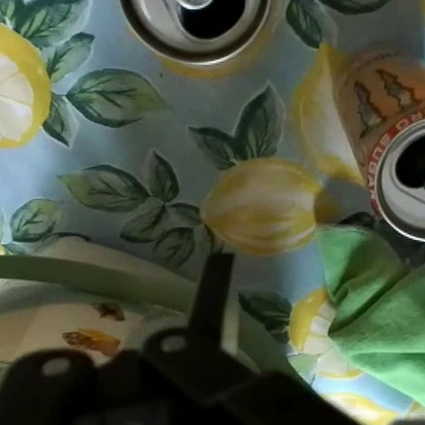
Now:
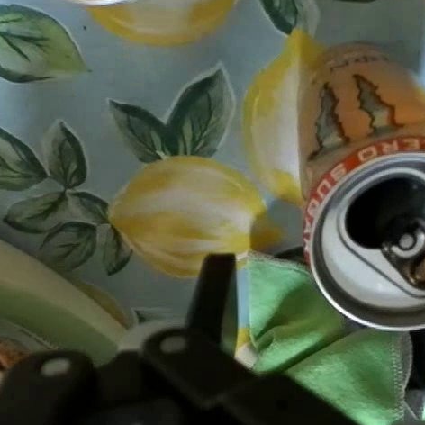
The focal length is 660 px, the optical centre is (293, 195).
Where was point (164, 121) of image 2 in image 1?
[232, 134]
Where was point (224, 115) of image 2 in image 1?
[278, 121]
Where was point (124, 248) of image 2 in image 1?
[217, 241]
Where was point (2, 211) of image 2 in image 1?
[118, 229]
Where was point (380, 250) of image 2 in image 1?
[423, 187]
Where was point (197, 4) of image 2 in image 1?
hidden
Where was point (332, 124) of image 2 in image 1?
[370, 110]
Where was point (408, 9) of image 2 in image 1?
[406, 10]
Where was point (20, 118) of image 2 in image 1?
[122, 154]
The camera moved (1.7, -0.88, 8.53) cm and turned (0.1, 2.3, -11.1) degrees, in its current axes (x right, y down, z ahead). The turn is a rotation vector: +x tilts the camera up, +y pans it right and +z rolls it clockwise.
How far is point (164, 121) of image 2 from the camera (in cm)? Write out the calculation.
Same point in image 1: (232, 134)
Lens distortion: small
Corrected for the turn = (232, 134) rotated by (-0.1, -2.3, 11.1) degrees = (218, 122)
Parallax in x = 218 − 164 = 54 px
Pixels from centre = 218 − 293 = -75 px
Depth = (focal length × move right − pixels from centre × move ahead) ÷ parallax = (660 × 1.7 − (-75) × 8.53) ÷ 54 = (1122 − (-639.75)) ÷ 54 = 1761.75 ÷ 54 = 32.6 cm
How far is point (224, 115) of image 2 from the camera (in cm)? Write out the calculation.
Same point in image 1: (278, 121)
Lens distortion: small
Corrected for the turn = (278, 121) rotated by (-0.1, -2.3, 11.1) degrees = (266, 118)
Parallax in x = 266 − 224 = 42 px
Pixels from centre = 266 − 293 = -27 px
Depth = (focal length × move right − pixels from centre × move ahead) ÷ parallax = (660 × 1.7 − (-27) × 8.53) ÷ 42 = (1122 − (-230.31)) ÷ 42 = 1352.31 ÷ 42 = 32.2 cm
